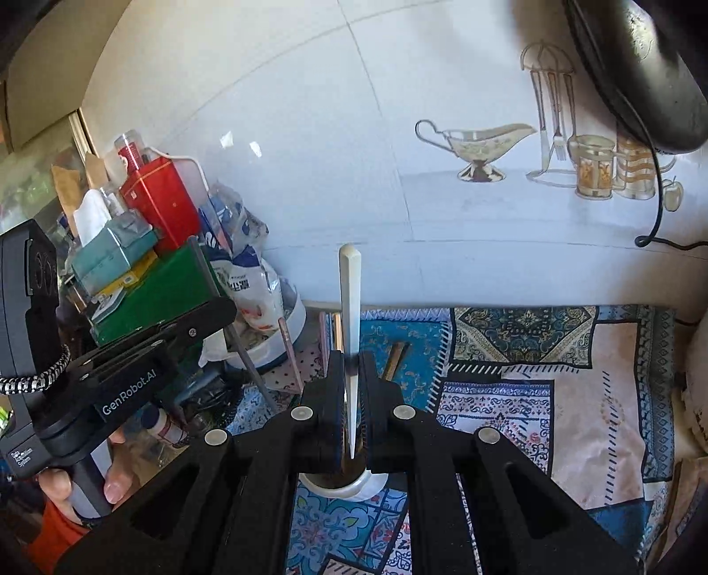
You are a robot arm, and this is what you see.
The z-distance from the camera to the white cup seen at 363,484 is 8.5 in.
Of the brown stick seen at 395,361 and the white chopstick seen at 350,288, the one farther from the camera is the brown stick.
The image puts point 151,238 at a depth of 17.3 in.
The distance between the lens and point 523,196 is 9.8 in.
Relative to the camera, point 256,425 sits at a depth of 16.0 in.
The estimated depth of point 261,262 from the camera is 14.3 in.
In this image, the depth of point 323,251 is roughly 17.3 in.
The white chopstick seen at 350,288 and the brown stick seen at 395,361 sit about 14.1 in from each other.
